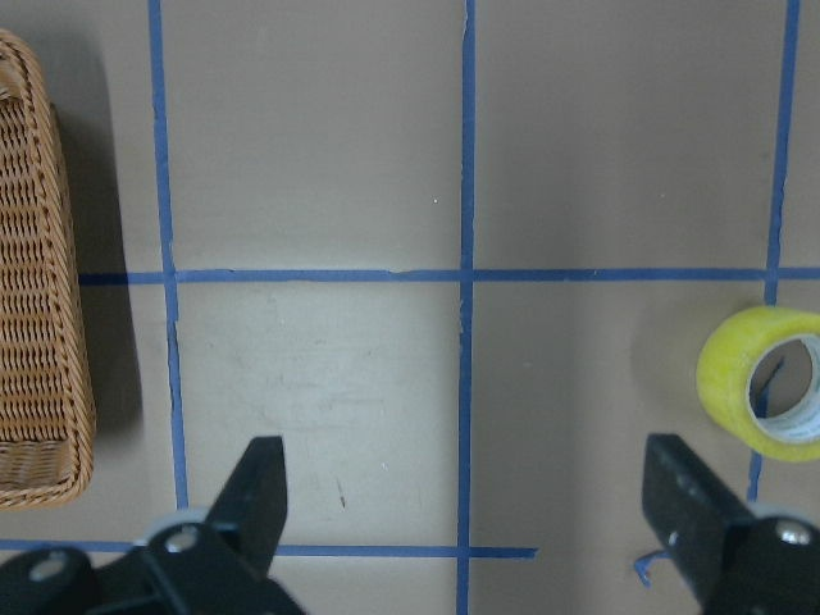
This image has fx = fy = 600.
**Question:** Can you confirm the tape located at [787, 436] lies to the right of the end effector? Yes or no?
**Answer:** yes

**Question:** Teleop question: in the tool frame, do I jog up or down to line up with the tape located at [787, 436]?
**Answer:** down

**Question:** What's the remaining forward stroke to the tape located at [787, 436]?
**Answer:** 0.276 m

